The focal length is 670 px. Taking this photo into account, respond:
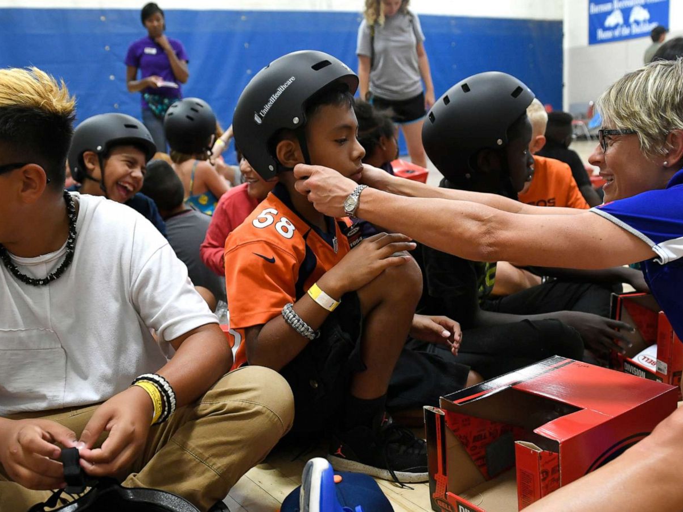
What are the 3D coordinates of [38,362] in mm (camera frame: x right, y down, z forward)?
(-727, 255, 1579)

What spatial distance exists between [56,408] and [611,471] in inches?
48.3

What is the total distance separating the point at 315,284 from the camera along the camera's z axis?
1.79 m

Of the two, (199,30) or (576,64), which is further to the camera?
(576,64)

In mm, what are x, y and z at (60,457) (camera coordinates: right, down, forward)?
(-530, 379, 1241)

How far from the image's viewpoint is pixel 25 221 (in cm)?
152

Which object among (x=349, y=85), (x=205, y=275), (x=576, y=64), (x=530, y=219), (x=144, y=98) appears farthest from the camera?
(x=576, y=64)

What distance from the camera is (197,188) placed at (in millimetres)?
3978

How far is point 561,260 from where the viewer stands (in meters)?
1.46

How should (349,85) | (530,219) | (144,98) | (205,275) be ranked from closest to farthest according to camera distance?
1. (530,219)
2. (349,85)
3. (205,275)
4. (144,98)

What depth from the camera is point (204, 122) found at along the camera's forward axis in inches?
152

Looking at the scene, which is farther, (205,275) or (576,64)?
(576,64)

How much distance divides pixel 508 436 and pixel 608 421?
36 cm

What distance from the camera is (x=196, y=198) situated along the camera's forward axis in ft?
13.3

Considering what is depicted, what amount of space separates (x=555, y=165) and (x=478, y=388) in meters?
1.78

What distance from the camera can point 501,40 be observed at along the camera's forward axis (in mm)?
11776

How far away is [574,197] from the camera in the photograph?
3125 mm

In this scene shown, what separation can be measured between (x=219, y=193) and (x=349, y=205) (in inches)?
97.3

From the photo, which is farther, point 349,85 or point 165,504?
point 349,85

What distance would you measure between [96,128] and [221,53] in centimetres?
598

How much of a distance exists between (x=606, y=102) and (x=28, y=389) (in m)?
1.55

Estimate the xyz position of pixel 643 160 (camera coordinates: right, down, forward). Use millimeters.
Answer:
(693, -219, 1581)

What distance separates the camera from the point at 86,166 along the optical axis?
3130 millimetres
